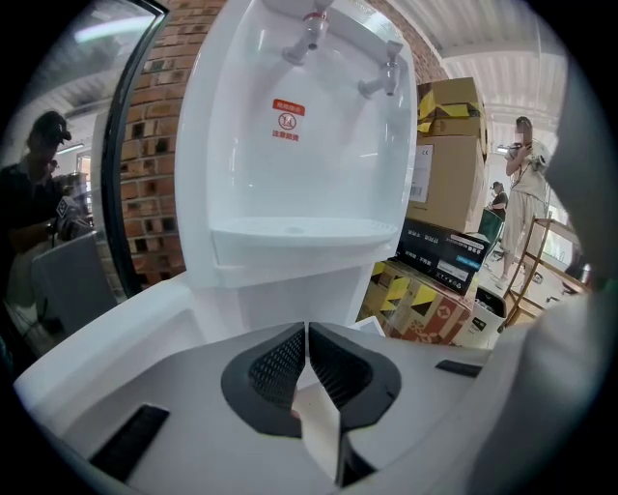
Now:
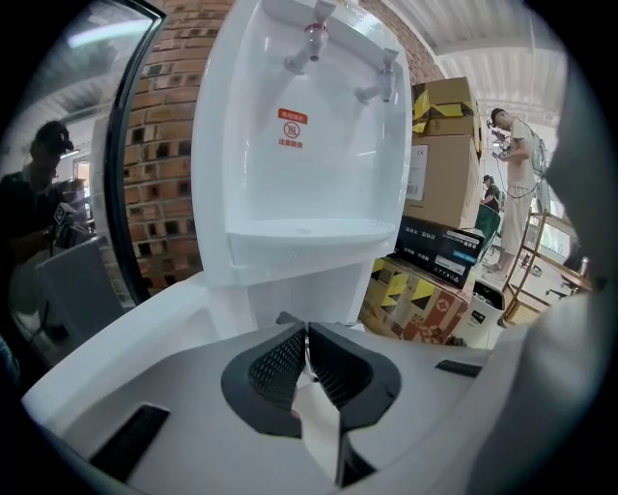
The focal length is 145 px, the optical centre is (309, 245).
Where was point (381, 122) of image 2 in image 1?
[385, 118]
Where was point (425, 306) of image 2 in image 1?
[425, 313]
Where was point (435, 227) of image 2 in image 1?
[439, 231]
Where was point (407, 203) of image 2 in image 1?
[410, 205]
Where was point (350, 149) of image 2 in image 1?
[350, 145]
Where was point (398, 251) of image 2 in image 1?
[399, 255]
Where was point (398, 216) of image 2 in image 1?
[400, 217]
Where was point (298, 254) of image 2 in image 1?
[289, 256]
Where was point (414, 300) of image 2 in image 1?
[415, 305]
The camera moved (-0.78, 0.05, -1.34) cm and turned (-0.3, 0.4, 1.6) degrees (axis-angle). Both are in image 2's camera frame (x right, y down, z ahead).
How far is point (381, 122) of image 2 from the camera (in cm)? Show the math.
In image 1: (385, 118)
Lens distortion: too large to triangulate
Depth ≈ 18.0 cm
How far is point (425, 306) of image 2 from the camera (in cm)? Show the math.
In image 1: (425, 313)
Lens distortion: too large to triangulate
Depth ≈ 33.6 cm
